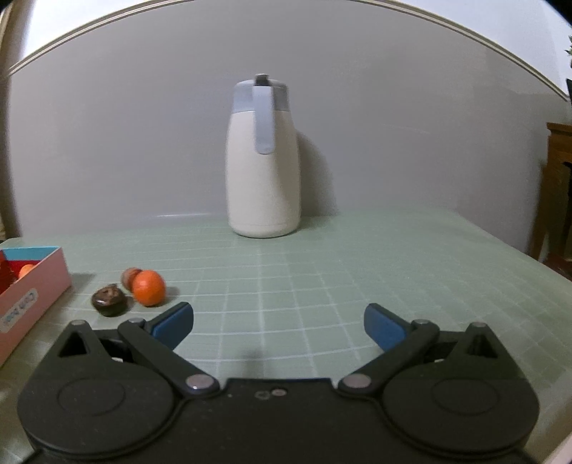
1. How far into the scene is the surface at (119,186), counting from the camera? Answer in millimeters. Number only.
519
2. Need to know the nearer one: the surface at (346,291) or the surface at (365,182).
surface at (346,291)
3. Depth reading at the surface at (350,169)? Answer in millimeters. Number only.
540
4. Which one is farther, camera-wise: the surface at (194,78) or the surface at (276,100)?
surface at (194,78)
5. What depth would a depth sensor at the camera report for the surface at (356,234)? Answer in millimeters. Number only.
452
